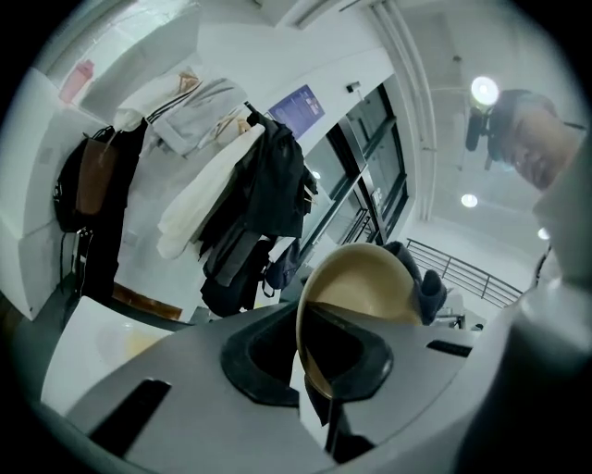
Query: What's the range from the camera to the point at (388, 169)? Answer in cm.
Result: The camera is 270.1 cm from the point at (388, 169).
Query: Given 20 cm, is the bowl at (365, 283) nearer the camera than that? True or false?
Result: True
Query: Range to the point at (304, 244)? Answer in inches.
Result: Its depth is about 71.9 in.
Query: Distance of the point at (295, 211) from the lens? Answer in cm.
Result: Roughly 69.3 cm from the viewpoint.
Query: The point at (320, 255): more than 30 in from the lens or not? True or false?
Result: True
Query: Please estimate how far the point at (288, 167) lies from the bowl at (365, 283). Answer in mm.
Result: Around 605 mm, point to point.
